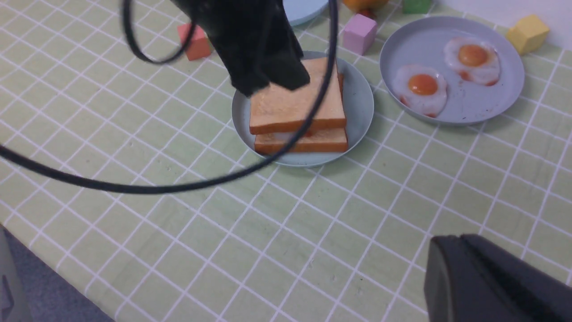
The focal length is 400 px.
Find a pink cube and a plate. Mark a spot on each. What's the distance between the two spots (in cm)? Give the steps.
Pink cube: at (360, 33), depth ≈ 56.1 cm
Plate: at (358, 98), depth ≈ 54.4 cm
Difference in the image plane ≈ 9.3 cm
Depth difference = 56.1 - 54.4 = 1.7 cm
Straight-line distance = sqrt(difference in the image plane^2 + depth difference^2) = sqrt(9.3^2 + 1.7^2) = 9.5 cm
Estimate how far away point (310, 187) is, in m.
0.490
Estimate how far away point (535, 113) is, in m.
0.522
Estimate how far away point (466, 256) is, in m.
0.086
